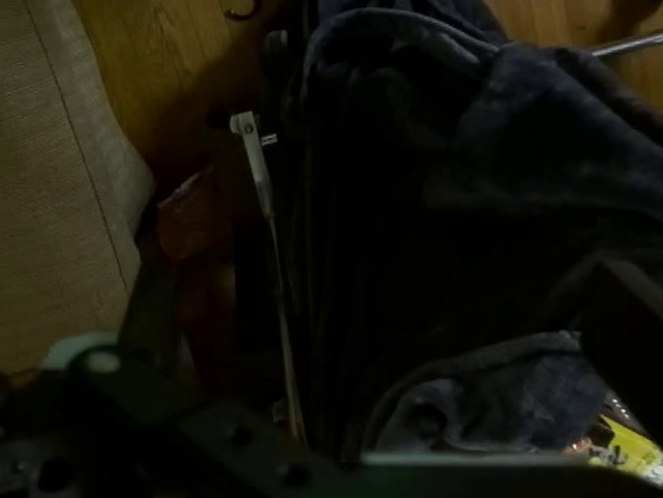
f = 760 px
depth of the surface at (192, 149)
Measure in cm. ~128.0 centimeters
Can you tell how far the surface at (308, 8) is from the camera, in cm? ~109.3 centimeters
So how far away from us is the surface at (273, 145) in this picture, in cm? ~119.4 centimeters
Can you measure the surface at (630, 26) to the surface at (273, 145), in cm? ~61.6 centimeters
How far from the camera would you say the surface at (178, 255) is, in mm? ~1282 millimeters
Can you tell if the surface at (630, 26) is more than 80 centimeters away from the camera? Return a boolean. True
